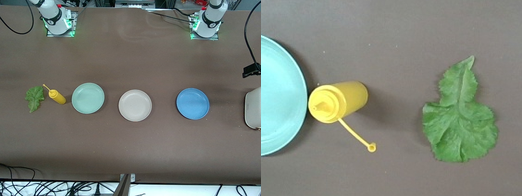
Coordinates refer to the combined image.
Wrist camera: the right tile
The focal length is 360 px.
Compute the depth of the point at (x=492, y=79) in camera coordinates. Looks like 55.9 centimetres.
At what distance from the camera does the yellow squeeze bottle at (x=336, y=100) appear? Estimated at 44.5 centimetres.
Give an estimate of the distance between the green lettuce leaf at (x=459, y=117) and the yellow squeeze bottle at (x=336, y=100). About 21.1 centimetres apart.
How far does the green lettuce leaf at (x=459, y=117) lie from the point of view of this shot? The camera is 56.1 centimetres from the green lettuce leaf at (x=459, y=117).
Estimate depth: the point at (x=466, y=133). 56.4 centimetres from the camera.
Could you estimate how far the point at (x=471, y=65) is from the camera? Estimated at 55.7 centimetres.
